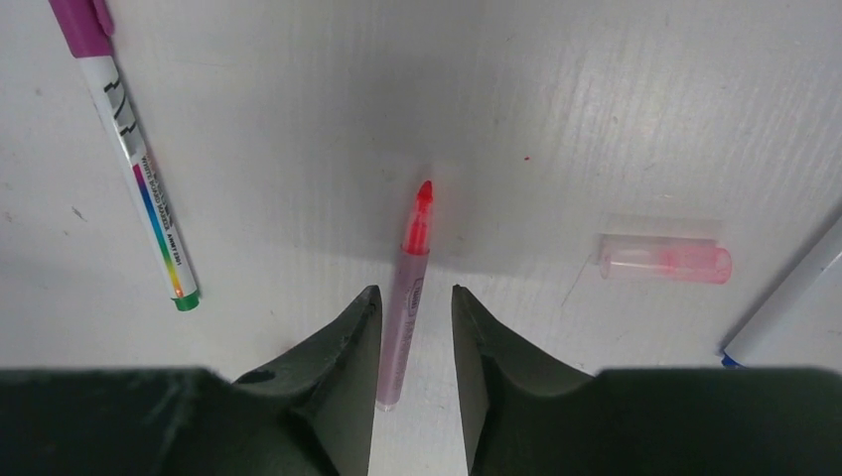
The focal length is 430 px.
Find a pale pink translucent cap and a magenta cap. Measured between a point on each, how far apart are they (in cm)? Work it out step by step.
Pale pink translucent cap: pixel (635, 257), depth ≈ 15.0 cm
Magenta cap: pixel (85, 35), depth ≈ 13.5 cm
Offset across the image ≈ 19.6 cm
Depth offset = 15.0 - 13.5 = 1.5 cm
Straight-line distance = √(offset across the image² + depth offset²) = √(19.6² + 1.5²) = 19.7 cm
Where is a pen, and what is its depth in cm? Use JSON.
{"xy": [401, 314], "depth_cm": 16.9}
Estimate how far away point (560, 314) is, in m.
0.165
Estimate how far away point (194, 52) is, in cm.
14.1
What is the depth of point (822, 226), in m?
0.137
